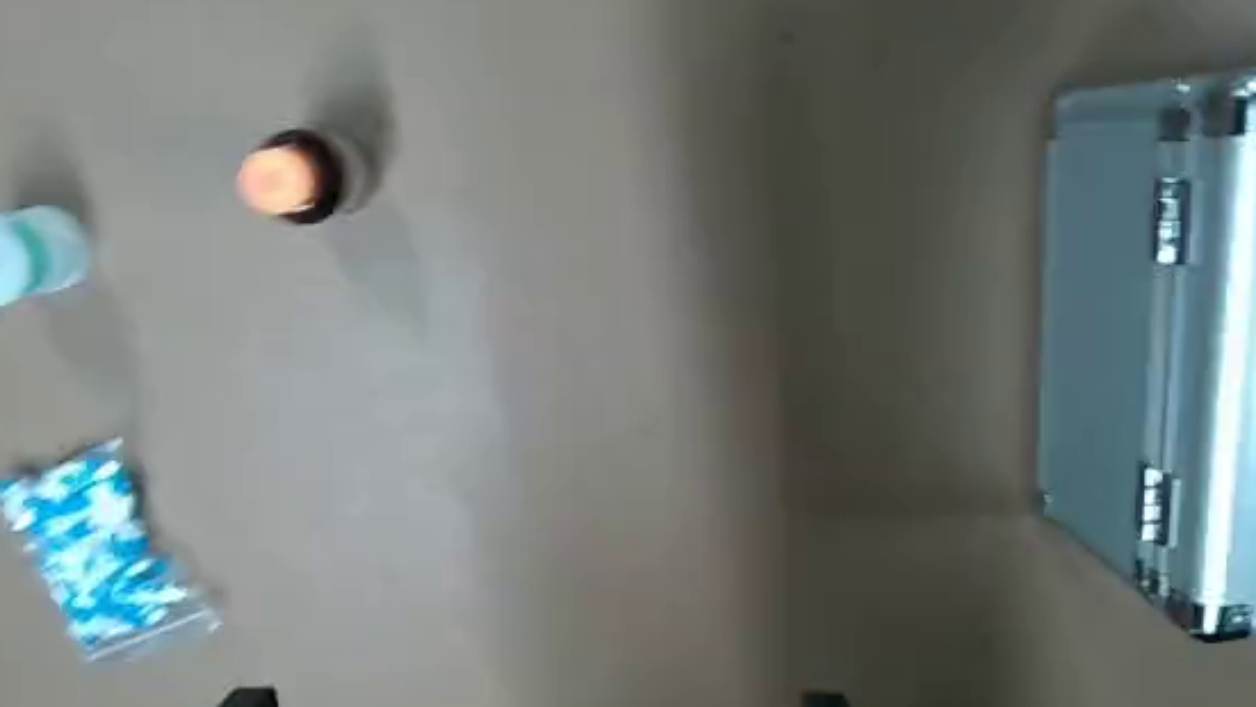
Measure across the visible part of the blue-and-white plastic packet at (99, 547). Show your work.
True size ≈ 13.1 cm
Edges: (53, 465), (154, 644)
Apparent size = √((154 − 53)² + (644 − 465)²) = 206 px
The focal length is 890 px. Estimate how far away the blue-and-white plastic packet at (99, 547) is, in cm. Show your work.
Distance from the camera = focal length × true size / apparent size = 890 × 13.1 / 206 = 56.6 cm
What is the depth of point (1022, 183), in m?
0.488
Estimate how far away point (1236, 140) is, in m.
0.343
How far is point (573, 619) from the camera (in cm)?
56.5
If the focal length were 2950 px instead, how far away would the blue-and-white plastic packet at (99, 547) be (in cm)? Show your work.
Distance from the camera = focal length × true size / apparent size = 2950 × 13.1 / 206 = 187.6 cm
